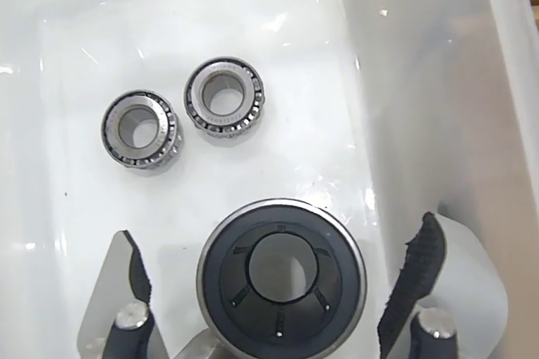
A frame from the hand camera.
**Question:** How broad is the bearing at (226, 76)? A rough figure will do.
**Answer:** around 4 centimetres

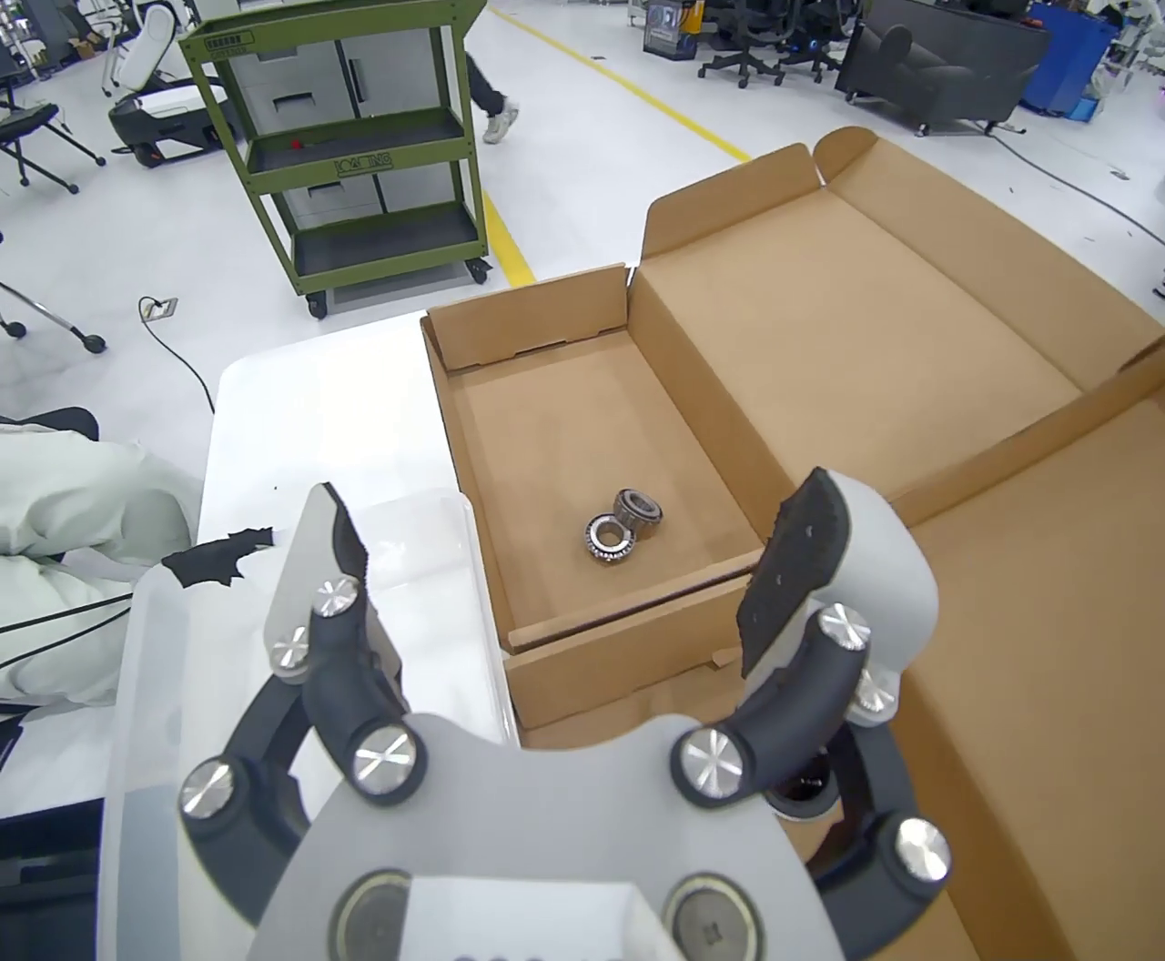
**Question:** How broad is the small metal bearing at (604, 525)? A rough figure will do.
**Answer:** around 4 centimetres

